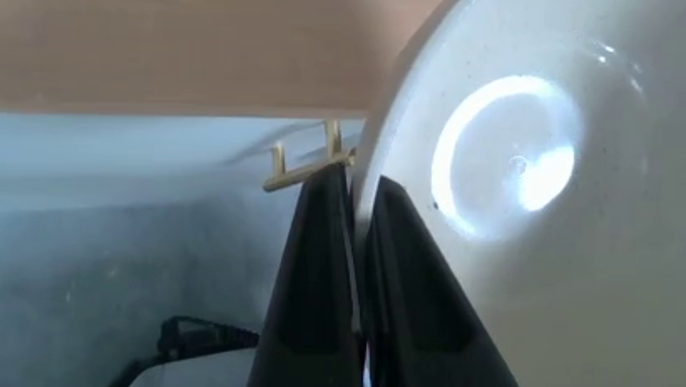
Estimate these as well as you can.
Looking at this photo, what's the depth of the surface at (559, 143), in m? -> 0.168 metres
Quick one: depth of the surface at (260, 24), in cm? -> 20.6 centimetres
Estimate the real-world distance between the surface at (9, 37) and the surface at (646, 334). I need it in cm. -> 21.3 centimetres
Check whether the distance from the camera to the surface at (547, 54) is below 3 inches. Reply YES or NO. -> NO
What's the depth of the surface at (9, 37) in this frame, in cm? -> 16.3 centimetres
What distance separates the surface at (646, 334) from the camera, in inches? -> 6.5 inches
